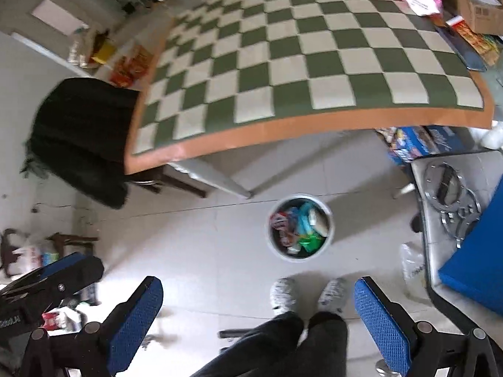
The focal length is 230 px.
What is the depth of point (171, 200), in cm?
136.2
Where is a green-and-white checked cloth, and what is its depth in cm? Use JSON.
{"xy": [315, 58], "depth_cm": 37.7}
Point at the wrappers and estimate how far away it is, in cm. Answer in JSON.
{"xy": [298, 226], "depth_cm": 84.9}
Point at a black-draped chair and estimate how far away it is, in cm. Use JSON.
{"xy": [78, 132], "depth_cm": 74.9}
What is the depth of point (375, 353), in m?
0.845
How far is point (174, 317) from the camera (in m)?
1.244
